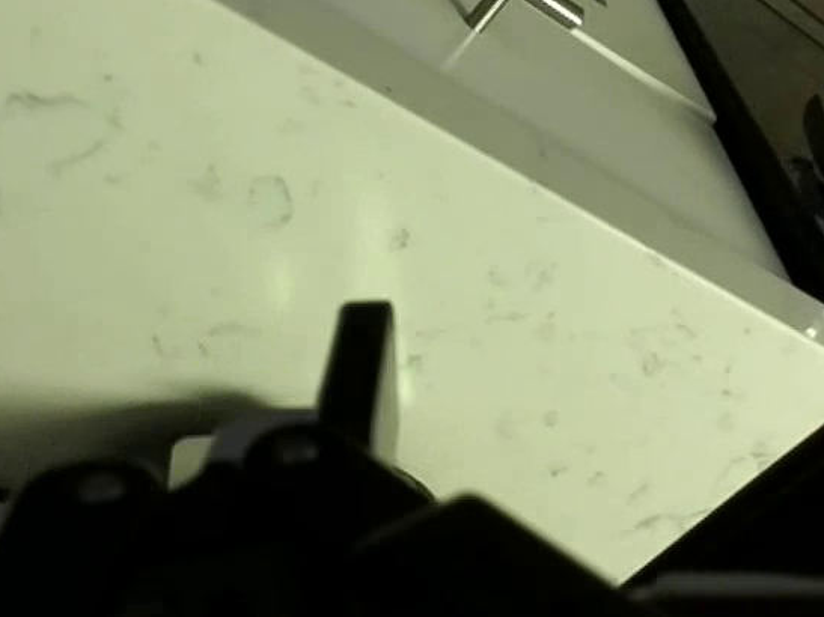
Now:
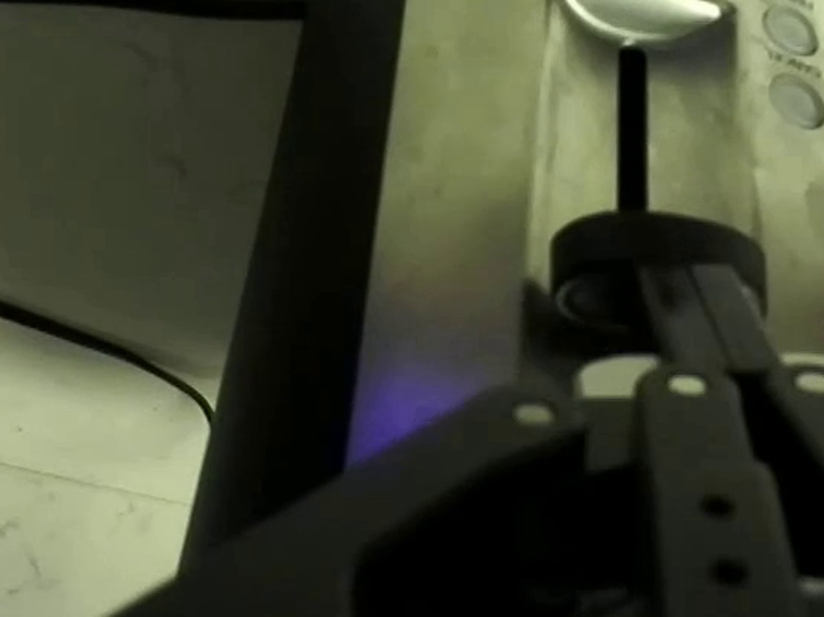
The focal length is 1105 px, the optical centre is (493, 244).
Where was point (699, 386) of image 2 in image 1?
on the gripper
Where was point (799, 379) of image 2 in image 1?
on the gripper
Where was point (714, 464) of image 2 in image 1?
on the gripper
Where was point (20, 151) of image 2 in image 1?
out of view
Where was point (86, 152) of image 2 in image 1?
out of view
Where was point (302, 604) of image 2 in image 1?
on the gripper
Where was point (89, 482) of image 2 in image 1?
out of view
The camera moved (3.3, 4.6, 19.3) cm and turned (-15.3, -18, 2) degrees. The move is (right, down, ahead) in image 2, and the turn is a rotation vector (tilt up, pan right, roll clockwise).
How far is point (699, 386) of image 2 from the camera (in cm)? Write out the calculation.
In image 1: it moves with the camera, so can't triangulate
Depth by eye ≈ 12.6 cm
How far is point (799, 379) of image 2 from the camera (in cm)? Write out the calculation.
In image 1: it moves with the camera, so can't triangulate
Depth by eye ≈ 13.2 cm
